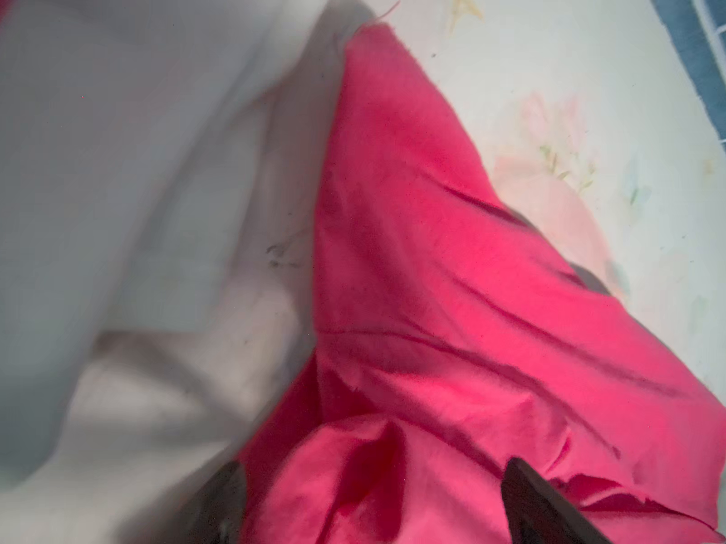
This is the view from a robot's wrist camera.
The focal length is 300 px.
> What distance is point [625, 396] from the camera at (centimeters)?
The depth is 22.6 centimeters.
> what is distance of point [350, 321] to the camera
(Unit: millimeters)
116 millimeters.
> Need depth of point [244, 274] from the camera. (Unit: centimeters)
It's 10.7 centimeters away.
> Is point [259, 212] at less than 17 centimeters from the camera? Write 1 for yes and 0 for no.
1
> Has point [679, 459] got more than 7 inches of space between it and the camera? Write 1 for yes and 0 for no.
1
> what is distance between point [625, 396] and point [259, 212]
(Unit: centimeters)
Best guess: 29.2 centimeters.
